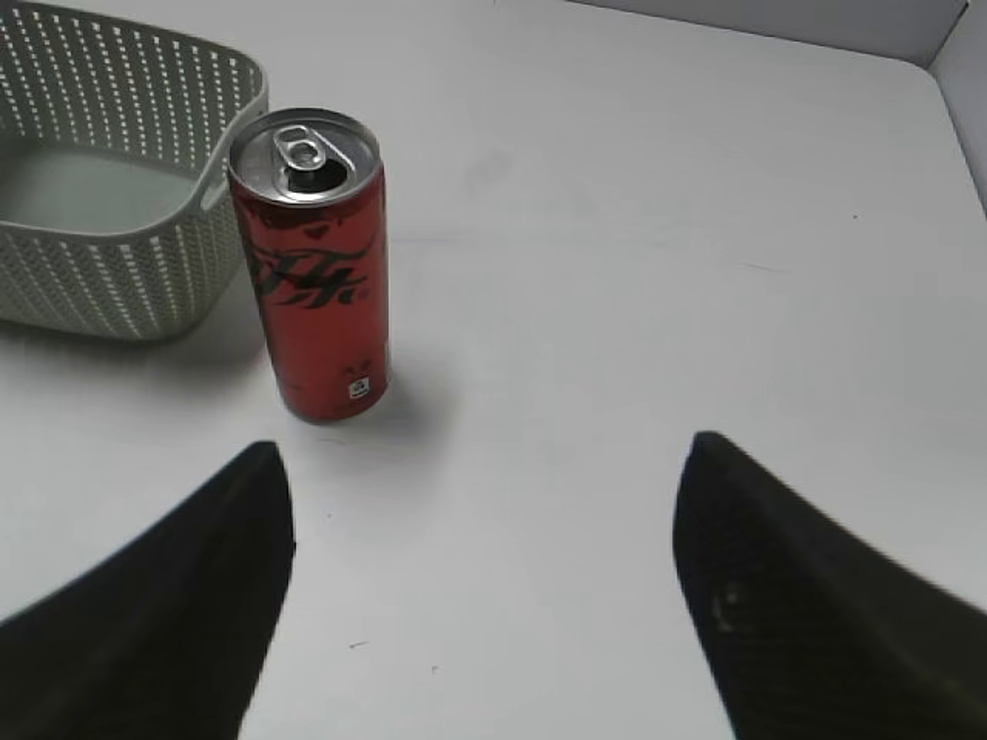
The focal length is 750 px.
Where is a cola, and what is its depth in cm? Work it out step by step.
Location: (316, 270)
Edge pixels: (252, 279), (388, 247)
Span in the image = √((388 - 252)² + (279 - 247)²) = 140 px
Real span ≈ 5.3 cm
Distance = focal length · real span / span in the image = 750 · 5.3 / 140 = 28.4 cm
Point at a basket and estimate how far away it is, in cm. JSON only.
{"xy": [108, 295], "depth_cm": 33.2}
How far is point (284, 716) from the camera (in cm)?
28.3
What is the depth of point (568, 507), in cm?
34.6
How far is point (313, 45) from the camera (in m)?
0.556
